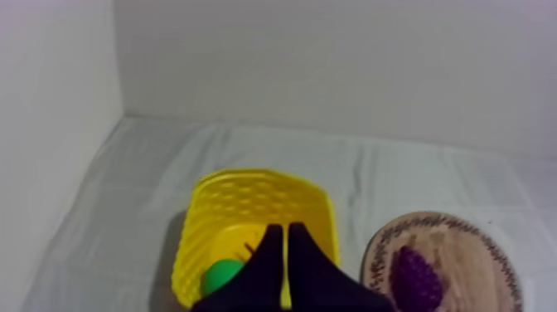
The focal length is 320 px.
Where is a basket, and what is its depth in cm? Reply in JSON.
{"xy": [248, 203], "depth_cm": 50.6}
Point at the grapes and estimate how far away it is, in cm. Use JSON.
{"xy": [417, 277], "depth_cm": 42.2}
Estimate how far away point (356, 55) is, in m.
0.638
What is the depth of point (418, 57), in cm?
62.9
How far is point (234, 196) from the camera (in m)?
0.492
